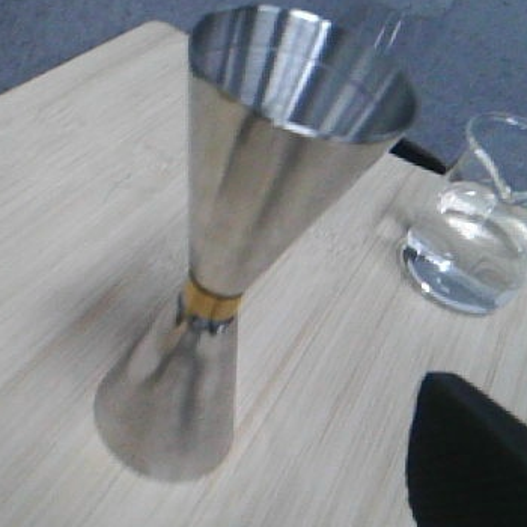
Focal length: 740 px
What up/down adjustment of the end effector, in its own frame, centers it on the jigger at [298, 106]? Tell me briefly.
You'd move 3.5 cm up.

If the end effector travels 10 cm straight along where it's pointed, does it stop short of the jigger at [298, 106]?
No

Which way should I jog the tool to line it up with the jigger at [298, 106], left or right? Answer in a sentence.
To reach the jigger at [298, 106], the hand has to go right.

